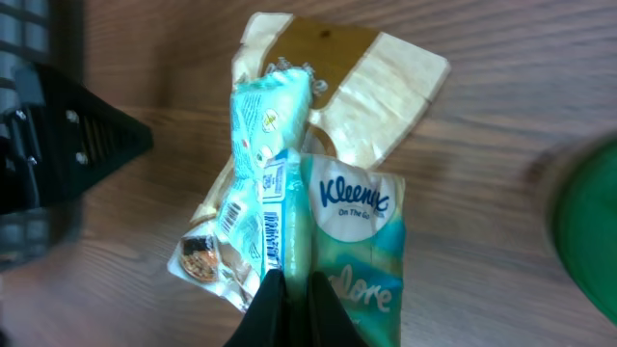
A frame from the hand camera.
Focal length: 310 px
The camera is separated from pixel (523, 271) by 16.6 cm.
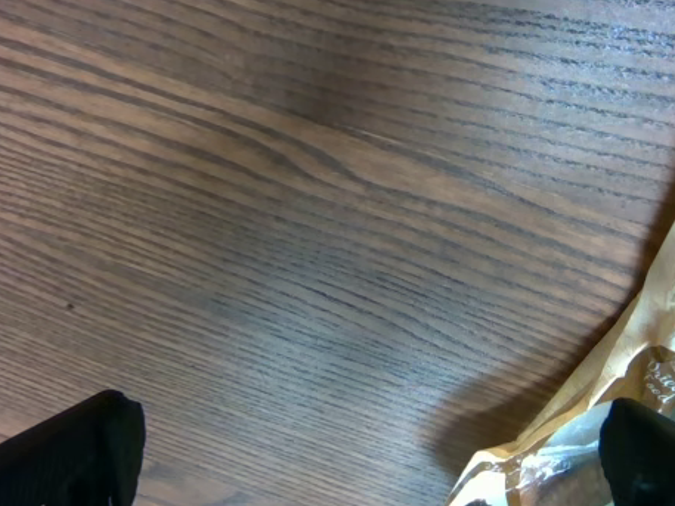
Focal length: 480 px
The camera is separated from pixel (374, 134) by 14.8 cm.
